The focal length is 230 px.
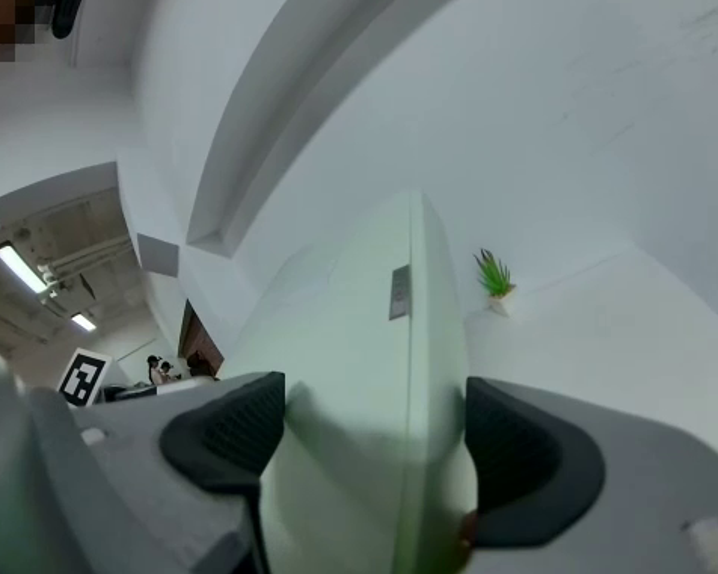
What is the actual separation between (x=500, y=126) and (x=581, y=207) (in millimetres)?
203

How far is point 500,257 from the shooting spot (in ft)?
1.303

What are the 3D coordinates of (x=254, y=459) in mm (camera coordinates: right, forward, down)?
(-38, 69, 62)

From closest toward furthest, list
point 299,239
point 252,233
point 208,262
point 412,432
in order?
point 412,432, point 299,239, point 252,233, point 208,262

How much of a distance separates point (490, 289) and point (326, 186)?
46.2cm

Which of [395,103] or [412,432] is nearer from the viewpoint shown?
[412,432]

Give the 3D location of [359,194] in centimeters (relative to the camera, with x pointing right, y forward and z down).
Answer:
(0.0, 51.4, -22.0)

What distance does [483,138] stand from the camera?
0.323 m

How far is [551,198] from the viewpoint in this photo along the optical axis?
302 millimetres

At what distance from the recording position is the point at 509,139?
0.985ft

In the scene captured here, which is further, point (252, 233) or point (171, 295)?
point (171, 295)

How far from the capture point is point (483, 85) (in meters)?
0.278

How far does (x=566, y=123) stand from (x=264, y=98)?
26.74 inches

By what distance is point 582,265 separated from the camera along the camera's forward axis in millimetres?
311

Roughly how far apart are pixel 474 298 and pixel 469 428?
1.447 ft

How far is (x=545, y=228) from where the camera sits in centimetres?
32.9

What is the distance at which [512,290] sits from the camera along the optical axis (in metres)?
0.374

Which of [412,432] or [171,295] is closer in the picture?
[412,432]

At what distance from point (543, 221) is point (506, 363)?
0.261 m

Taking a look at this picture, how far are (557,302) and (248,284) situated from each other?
112.3 cm

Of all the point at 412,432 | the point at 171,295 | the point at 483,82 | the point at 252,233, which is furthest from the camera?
the point at 171,295

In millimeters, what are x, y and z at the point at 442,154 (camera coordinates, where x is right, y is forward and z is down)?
(160, 376, -251)

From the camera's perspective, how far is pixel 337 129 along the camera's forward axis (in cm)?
47.2
